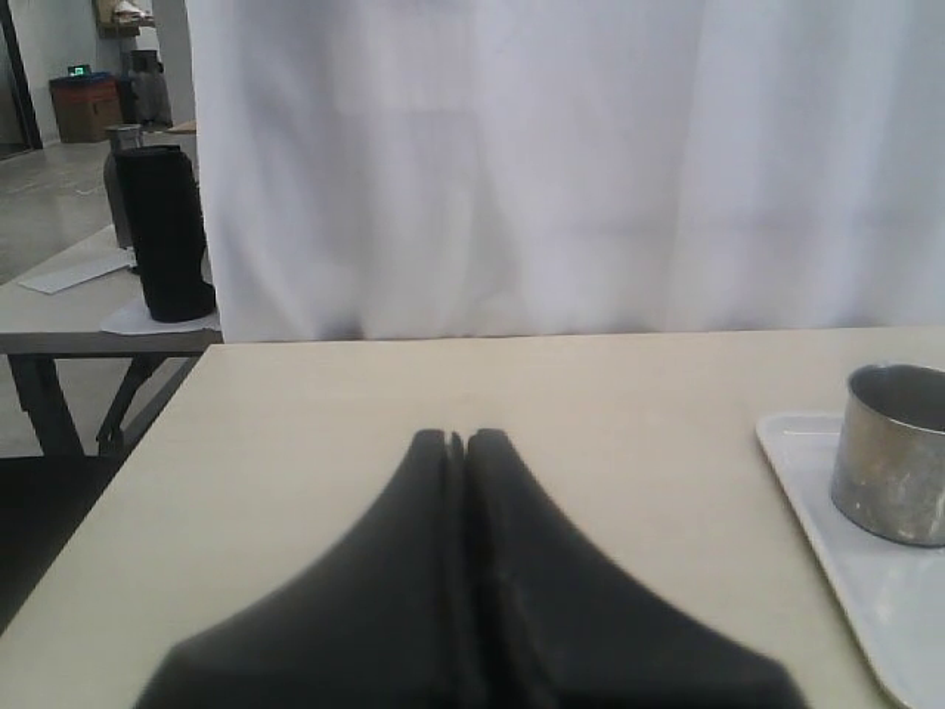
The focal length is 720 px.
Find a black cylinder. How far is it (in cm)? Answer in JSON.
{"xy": [155, 176], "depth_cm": 71.5}
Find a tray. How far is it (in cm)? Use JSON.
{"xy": [888, 584], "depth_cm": 38.8}
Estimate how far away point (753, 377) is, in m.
0.603
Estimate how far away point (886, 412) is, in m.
0.438
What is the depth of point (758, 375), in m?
0.606
